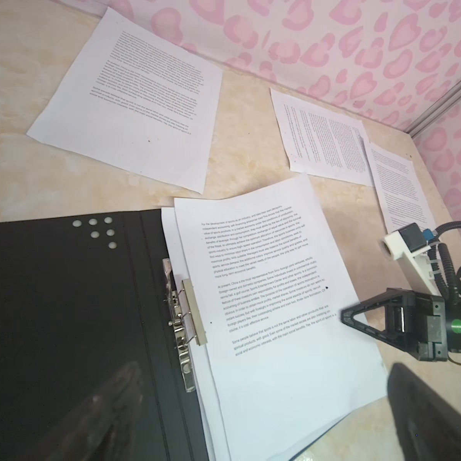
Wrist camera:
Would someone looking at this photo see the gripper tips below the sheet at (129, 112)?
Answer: Yes.
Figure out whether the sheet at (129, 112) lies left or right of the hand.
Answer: Left.
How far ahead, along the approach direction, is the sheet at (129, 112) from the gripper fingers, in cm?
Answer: About 34.8 cm, forward only.
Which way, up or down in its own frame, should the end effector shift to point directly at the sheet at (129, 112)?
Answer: You'd move up.
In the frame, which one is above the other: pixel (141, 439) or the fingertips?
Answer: In the frame, the fingertips are above pixel (141, 439).
